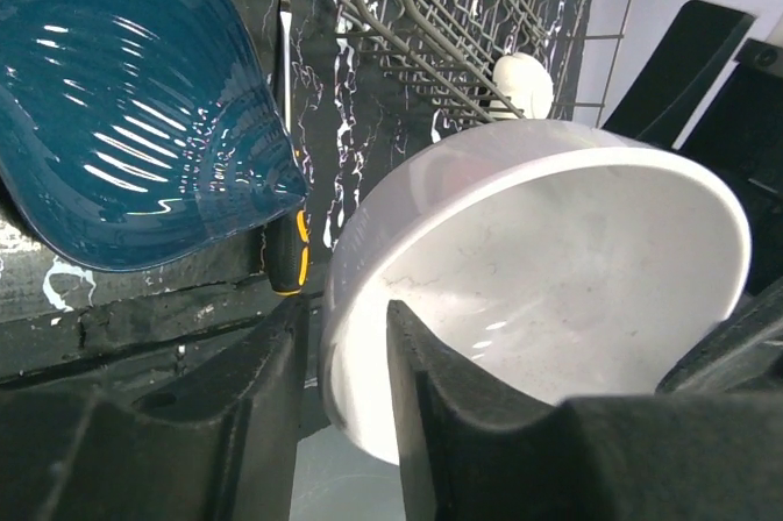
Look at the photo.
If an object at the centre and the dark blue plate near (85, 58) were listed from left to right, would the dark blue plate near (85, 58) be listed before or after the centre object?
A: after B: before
B: before
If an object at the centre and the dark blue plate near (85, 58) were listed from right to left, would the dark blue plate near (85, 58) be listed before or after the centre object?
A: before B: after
B: after
